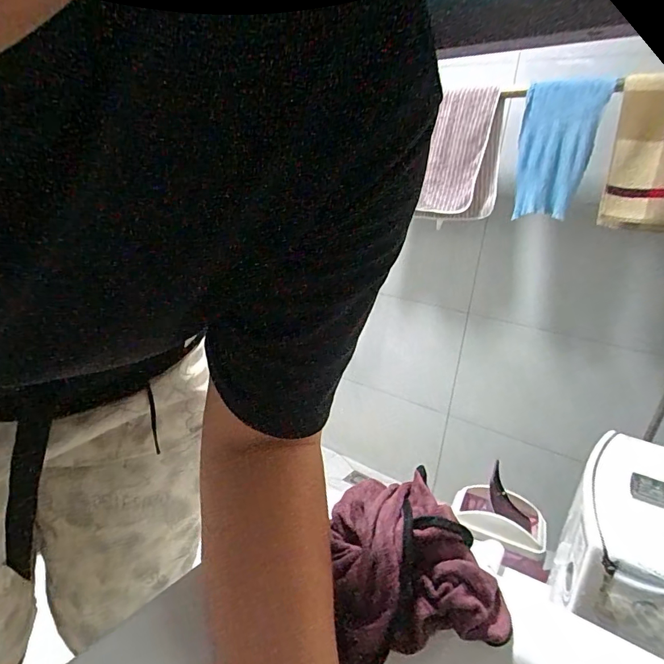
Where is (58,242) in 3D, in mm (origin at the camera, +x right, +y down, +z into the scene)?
(-278, -91, 452)

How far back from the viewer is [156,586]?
20.83 inches

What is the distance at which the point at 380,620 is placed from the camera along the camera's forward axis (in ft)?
1.014

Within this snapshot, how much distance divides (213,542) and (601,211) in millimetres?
1165

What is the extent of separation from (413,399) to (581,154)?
0.976 meters

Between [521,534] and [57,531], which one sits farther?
[521,534]

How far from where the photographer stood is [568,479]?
1.208m

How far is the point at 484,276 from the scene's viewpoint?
4.902 ft

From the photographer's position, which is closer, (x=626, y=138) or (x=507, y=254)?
(x=626, y=138)

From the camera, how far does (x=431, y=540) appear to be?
334mm

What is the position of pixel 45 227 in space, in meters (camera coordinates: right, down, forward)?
(-0.286, -0.104, 0.445)

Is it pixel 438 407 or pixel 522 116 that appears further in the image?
pixel 438 407

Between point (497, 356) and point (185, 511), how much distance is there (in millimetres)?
1234

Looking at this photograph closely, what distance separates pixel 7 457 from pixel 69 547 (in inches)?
6.33

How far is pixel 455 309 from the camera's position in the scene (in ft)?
5.191

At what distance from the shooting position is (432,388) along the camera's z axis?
5.418 ft

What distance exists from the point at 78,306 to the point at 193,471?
0.227m

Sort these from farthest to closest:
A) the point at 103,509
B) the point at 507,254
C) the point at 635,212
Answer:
the point at 507,254, the point at 635,212, the point at 103,509

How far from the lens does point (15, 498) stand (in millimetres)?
422

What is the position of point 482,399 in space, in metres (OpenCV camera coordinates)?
(0.518, 0.233, 1.530)

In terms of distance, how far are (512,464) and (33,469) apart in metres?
1.246

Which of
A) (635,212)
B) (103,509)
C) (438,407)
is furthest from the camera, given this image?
(438,407)

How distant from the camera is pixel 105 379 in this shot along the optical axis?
46.1 centimetres
